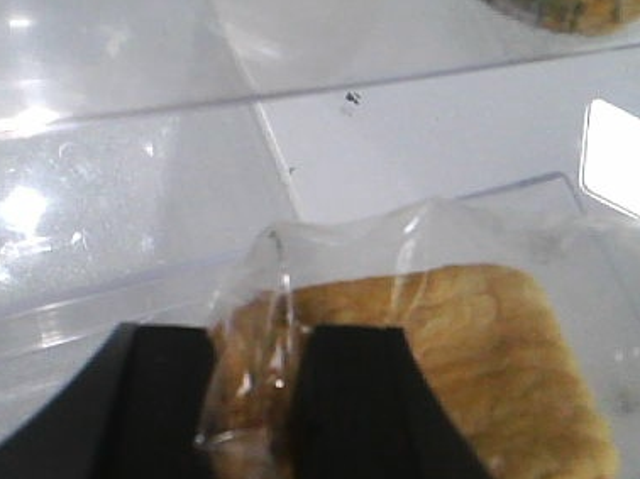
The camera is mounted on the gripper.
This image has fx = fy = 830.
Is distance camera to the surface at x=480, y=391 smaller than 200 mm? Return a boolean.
true

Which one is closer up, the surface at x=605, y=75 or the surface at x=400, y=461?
the surface at x=400, y=461

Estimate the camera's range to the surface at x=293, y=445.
102 mm

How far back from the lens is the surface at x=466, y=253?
370 mm

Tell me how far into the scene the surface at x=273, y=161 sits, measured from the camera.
353 mm

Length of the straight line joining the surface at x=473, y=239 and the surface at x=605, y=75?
165 mm

